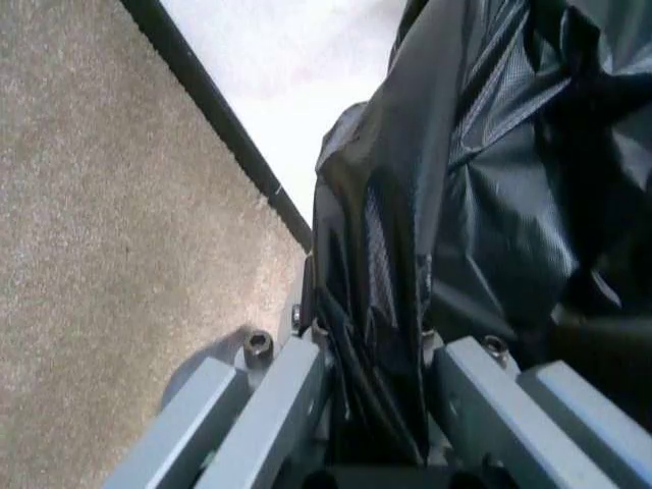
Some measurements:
Checking: how far is pixel (67, 243) from my camera right now? 370 mm
Checking: how far is the dark baseboard at (219, 113) from my camera right now? 516 mm
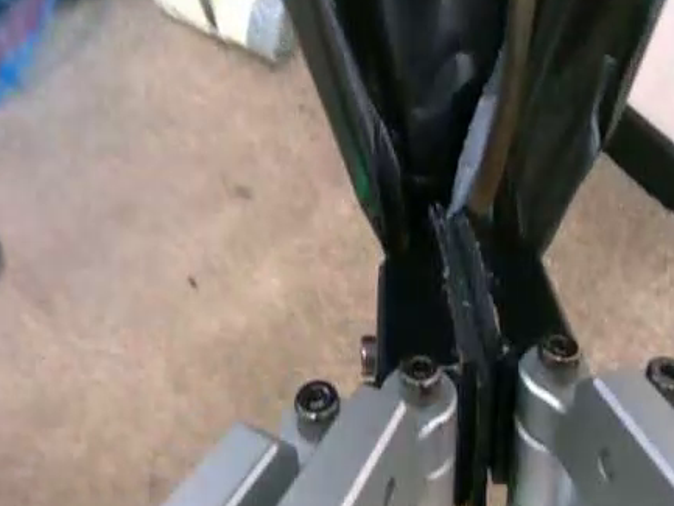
Checking: how far is pixel (58, 165) from my camera right now? 511 mm
Checking: how far is pixel (186, 42) from my camera right now? 577 mm
